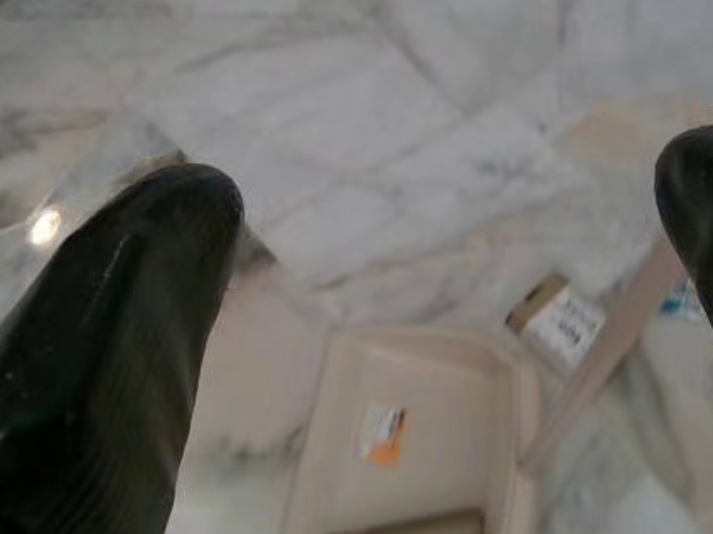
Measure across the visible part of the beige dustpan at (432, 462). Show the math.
True size ≈ 24.3 cm
Endpoints: (304, 451), (522, 471)
Size in the image = √((522 - 304)² + (471 - 451)²) = 219 px
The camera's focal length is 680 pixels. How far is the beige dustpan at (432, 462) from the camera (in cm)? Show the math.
Depth = focal length · true size / size in the image = 680 · 24.3 / 219 = 75.5 cm
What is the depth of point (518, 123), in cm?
103.6
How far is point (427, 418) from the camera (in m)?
0.79
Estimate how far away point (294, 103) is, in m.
1.04
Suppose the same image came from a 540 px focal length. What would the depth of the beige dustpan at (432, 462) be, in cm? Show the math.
Depth = focal length · true size / size in the image = 540 · 24.3 / 219 = 59.9 cm
